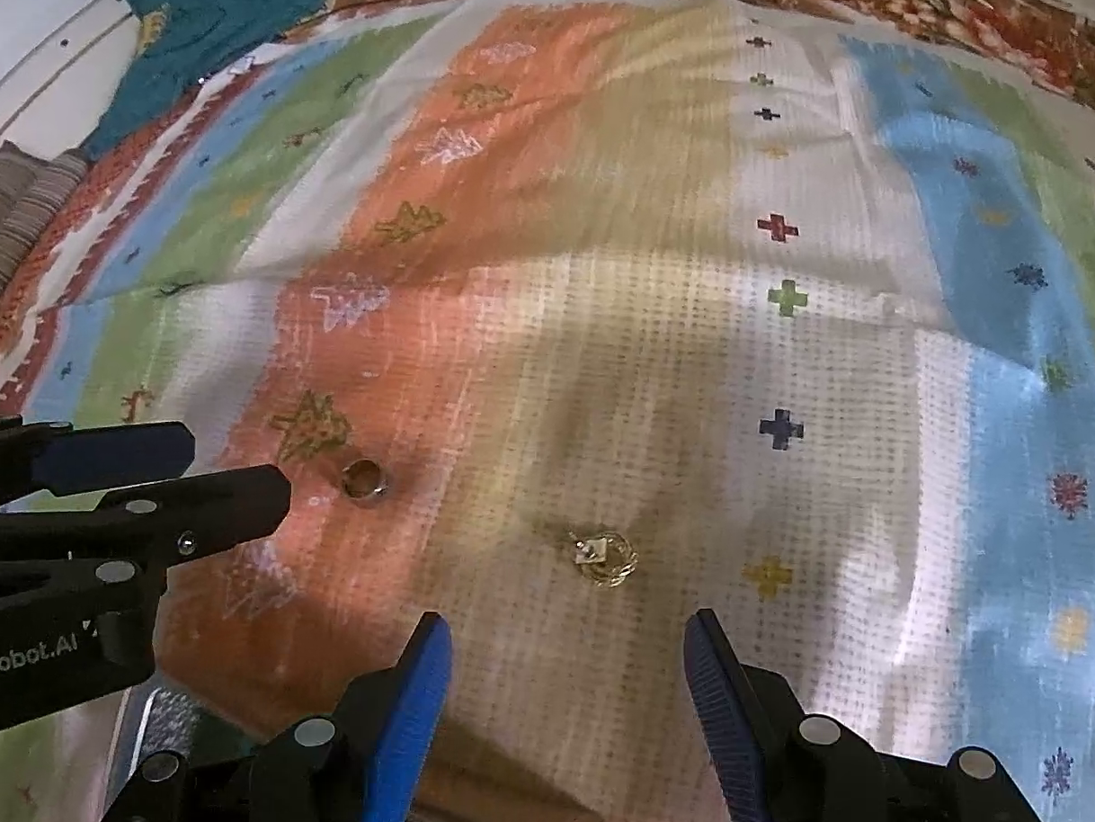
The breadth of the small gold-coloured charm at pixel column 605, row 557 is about 2.1 cm.
